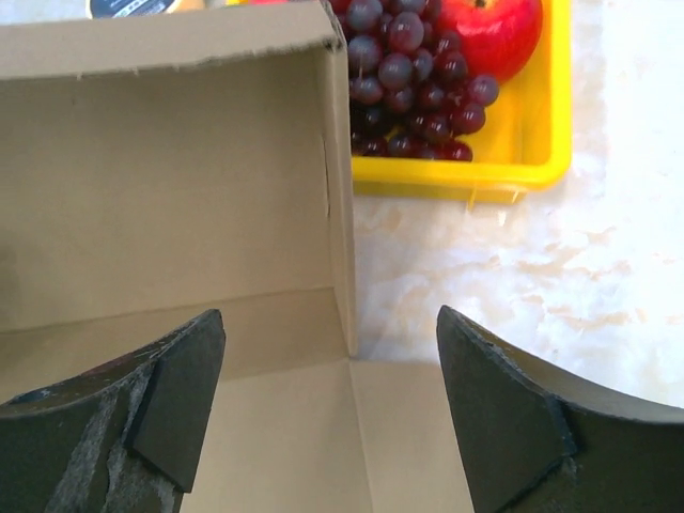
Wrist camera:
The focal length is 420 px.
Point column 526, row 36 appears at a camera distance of 0.274 m.
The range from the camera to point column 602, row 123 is 0.304 m.
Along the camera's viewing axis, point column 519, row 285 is 0.279 m out.
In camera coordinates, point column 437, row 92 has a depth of 0.263 m.
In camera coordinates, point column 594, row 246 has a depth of 0.278 m.
